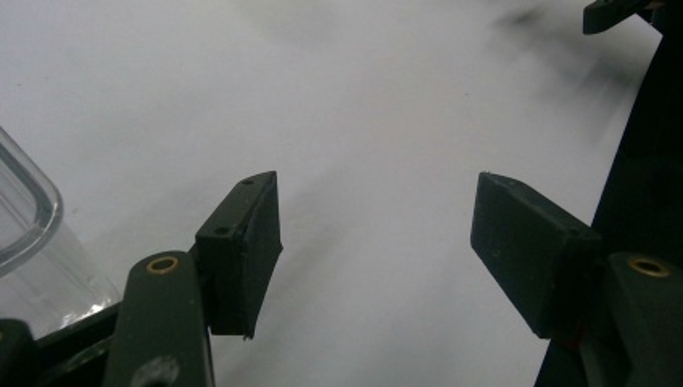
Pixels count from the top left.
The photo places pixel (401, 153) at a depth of 0.20 m.
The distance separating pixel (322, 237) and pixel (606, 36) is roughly 0.40 m.
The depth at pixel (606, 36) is 0.37 m.
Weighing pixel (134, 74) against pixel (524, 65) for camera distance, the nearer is pixel (134, 74).
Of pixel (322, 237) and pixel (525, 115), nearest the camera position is pixel (322, 237).
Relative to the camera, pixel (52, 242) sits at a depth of 0.13 m.
